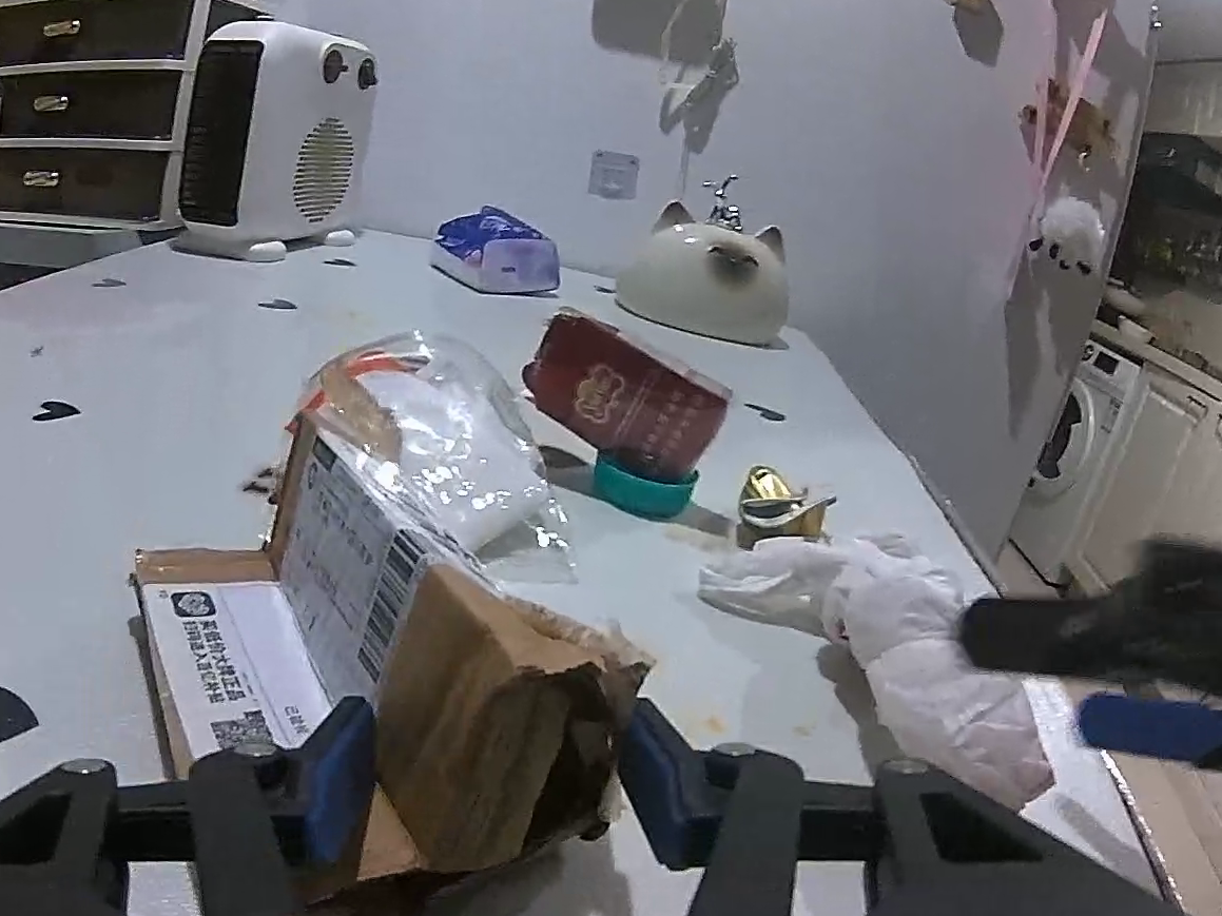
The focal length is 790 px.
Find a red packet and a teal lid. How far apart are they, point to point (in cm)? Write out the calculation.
Red packet: at (626, 395), depth ≈ 34.5 cm
Teal lid: at (646, 490), depth ≈ 35.5 cm
Difference in the image plane ≈ 4.3 cm
Depth difference = 35.5 − 34.5 = 1.0 cm
Straight-line distance = √(difference in the image plane² + depth difference²) = √(4.3² + 1.0²) = 4.4 cm
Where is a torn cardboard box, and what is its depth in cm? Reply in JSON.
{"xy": [487, 713], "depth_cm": 12.7}
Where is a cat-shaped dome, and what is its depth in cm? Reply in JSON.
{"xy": [710, 281], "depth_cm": 70.9}
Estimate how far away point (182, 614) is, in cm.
18.5
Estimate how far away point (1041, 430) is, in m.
0.891
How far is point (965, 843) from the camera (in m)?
0.077
